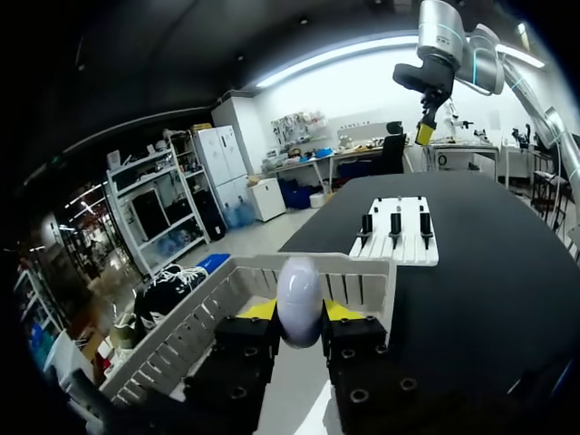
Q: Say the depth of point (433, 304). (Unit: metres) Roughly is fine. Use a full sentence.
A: The range from the camera to point (433, 304) is 0.19 m.
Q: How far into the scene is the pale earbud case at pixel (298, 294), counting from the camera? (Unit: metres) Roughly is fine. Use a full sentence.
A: The estimated depth of the pale earbud case at pixel (298, 294) from the camera is 0.09 m.
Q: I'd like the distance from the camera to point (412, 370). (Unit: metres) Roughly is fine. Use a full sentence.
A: The distance from the camera to point (412, 370) is 0.13 m.
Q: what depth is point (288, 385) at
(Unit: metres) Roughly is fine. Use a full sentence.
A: As far as I can tell, point (288, 385) is 0.15 m from the camera.
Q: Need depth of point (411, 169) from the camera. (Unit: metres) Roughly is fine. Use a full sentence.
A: Measured from the camera, point (411, 169) is 2.55 m away.
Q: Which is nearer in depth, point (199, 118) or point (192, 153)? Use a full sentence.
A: Measured from the camera, the closer of point (199, 118) and point (192, 153) is point (192, 153).
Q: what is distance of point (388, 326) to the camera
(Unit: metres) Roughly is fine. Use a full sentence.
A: The image puts point (388, 326) at a depth of 0.12 m.
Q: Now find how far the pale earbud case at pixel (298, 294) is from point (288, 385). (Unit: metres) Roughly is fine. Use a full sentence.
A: From point (288, 385) to the pale earbud case at pixel (298, 294) it is 0.15 m.
